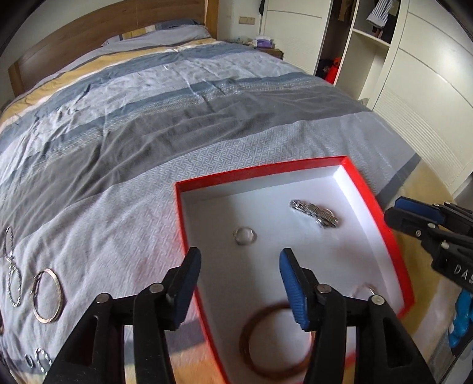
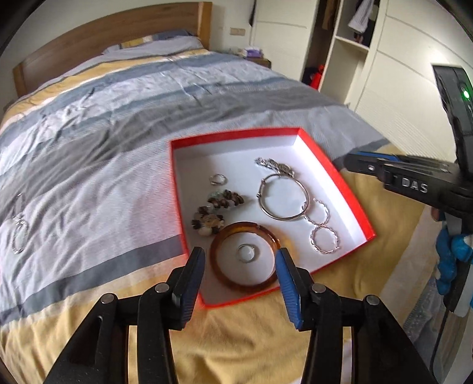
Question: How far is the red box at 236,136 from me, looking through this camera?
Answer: 0.266 m

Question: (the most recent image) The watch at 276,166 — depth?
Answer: 0.270 m

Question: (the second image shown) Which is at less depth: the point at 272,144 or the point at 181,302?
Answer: the point at 181,302

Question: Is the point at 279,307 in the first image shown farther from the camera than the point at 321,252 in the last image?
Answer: no

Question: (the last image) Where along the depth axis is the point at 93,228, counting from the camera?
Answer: 0.182 m

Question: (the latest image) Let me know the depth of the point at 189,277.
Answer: 0.081 m

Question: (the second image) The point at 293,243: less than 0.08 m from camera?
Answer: no

